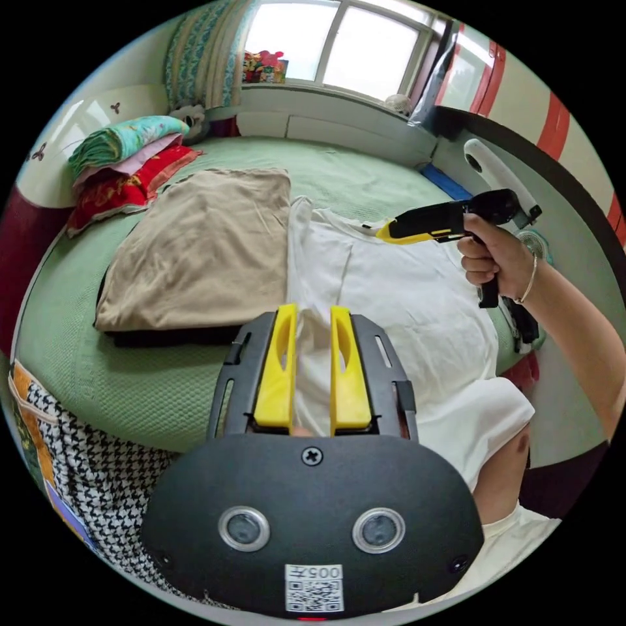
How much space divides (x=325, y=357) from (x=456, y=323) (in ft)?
0.842

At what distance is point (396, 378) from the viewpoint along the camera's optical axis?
7.7cm

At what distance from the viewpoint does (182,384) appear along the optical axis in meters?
0.174

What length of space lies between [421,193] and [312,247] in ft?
2.641

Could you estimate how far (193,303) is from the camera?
17.8cm

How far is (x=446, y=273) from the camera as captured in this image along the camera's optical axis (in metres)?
0.353

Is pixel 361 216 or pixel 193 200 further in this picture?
pixel 361 216

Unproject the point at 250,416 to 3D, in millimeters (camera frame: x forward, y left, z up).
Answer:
(63, 26, -38)

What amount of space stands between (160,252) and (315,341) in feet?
0.763

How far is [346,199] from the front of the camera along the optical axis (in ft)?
1.402

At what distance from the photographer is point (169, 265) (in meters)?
0.174

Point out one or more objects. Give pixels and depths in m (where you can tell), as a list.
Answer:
- folded tan garment (202, 248): 0.195 m
- white t-shirt (404, 306): 0.281 m
- dark garment (169, 336): 0.185 m
- houndstooth cloth (98, 469)

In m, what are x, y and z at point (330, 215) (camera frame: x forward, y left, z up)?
(0.347, -0.029, 0.213)

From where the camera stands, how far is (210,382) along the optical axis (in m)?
0.184

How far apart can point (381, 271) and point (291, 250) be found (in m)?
0.165

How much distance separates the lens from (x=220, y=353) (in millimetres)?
201

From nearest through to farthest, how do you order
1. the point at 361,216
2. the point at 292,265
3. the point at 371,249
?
1. the point at 292,265
2. the point at 371,249
3. the point at 361,216

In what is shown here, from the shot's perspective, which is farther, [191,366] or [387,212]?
[387,212]
